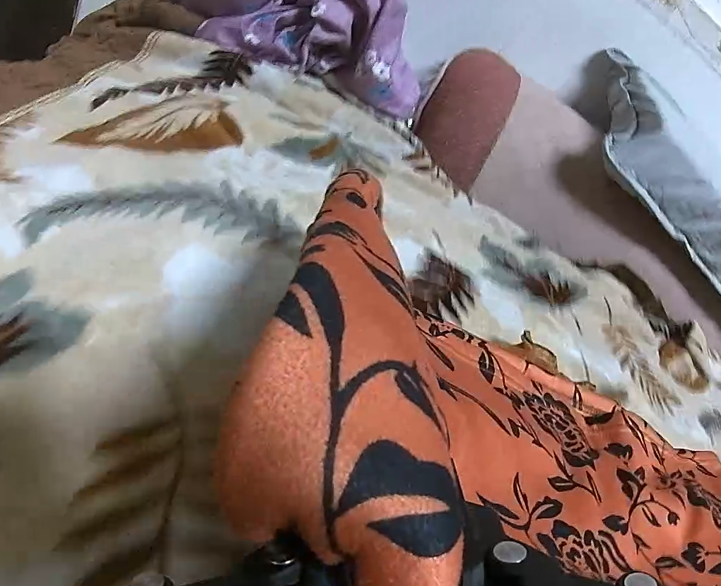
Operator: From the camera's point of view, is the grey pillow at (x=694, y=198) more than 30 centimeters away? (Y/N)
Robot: Y
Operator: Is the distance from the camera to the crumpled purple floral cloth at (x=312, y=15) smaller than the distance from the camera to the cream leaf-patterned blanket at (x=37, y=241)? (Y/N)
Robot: N
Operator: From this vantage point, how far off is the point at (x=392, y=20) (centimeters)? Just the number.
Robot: 48.0
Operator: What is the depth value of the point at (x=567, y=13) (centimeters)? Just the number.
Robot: 65.0
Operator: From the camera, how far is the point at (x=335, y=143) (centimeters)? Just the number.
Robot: 45.6
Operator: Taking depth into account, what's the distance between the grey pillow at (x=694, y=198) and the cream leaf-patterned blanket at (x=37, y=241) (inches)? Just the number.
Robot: 28.8
